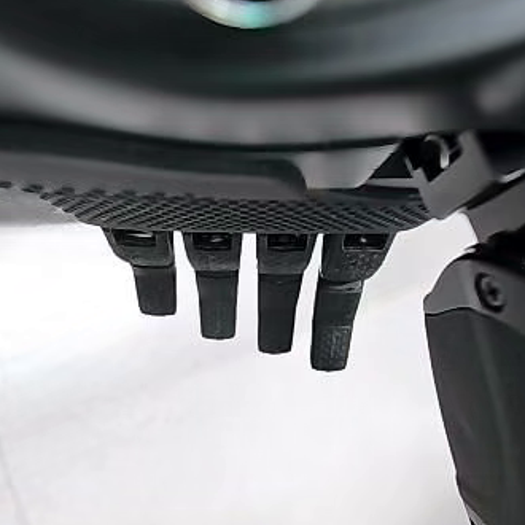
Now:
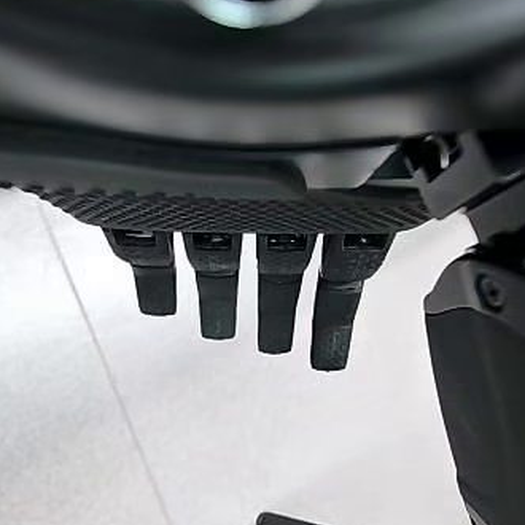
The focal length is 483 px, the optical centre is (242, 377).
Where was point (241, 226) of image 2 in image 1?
on the gripper
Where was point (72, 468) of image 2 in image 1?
out of view
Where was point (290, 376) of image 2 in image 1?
[193, 422]
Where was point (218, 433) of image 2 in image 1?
[105, 475]
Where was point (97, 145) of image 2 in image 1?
on the gripper
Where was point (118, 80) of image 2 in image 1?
on the gripper
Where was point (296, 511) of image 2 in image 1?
out of view
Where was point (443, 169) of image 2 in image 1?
on the gripper
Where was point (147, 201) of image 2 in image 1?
on the gripper
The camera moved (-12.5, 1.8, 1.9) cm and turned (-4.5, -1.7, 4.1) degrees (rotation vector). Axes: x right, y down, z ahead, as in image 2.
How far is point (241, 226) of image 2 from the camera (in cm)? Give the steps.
Match in image 1: it moves with the camera, so can't triangulate
Estimated depth ≈ 9.0 cm
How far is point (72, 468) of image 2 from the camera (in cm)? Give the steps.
Match in image 1: out of view, so can't triangulate
Estimated depth ≈ 52.1 cm
